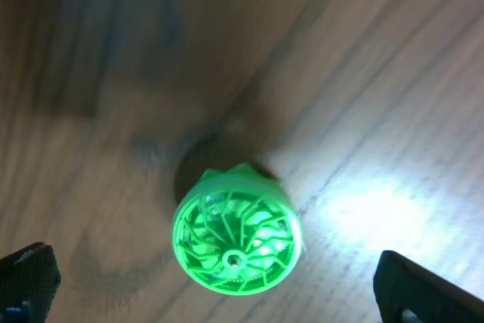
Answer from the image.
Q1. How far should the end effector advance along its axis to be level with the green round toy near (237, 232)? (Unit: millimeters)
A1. 29 millimeters

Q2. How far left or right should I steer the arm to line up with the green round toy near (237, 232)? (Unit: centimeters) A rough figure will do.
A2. Right 1 centimeter

